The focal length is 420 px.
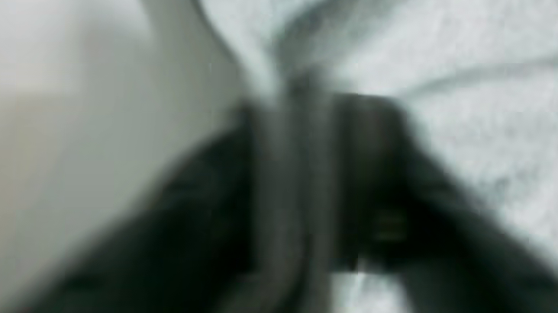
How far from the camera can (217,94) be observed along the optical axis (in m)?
0.109

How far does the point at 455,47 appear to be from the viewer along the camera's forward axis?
0.134 m

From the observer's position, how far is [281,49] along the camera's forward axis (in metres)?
0.115

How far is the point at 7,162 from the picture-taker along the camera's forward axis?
0.102 m

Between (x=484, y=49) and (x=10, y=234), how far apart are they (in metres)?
0.148

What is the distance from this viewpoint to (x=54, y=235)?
0.103 meters

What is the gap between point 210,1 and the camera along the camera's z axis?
11.0 cm

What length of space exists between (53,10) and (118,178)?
4.3cm

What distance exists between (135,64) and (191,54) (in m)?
0.014

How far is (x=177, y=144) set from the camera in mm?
110

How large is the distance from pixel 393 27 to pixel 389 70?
14 mm

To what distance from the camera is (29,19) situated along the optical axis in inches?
4.07

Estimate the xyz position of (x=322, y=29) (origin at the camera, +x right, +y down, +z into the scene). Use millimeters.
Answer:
(13, -37, 119)

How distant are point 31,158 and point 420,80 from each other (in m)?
0.110

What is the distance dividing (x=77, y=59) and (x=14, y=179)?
0.032 meters

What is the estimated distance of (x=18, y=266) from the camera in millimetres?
101

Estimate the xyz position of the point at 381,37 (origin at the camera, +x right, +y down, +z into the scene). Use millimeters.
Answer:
(32, -37, 125)

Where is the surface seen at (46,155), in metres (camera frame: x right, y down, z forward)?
(-0.055, 0.000, 0.104)
